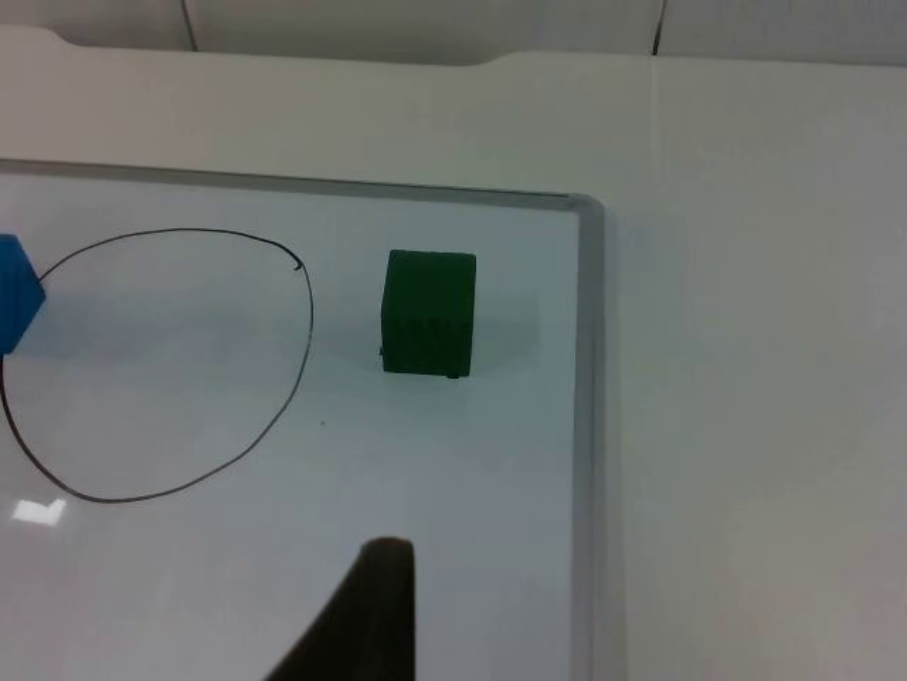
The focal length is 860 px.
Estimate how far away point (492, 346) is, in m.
0.501
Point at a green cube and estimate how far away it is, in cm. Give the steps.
Pixel: (428, 311)
Endpoints: (424, 373), (431, 252)
Apparent size = √((431 − 424)² + (373 − 252)²) = 121 px
True size ≈ 6.8 cm
Distance = focal length × true size ÷ apparent size = 860 × 6.8 ÷ 121 = 48.3 cm
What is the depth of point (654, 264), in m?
0.552
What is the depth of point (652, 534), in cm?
42.2
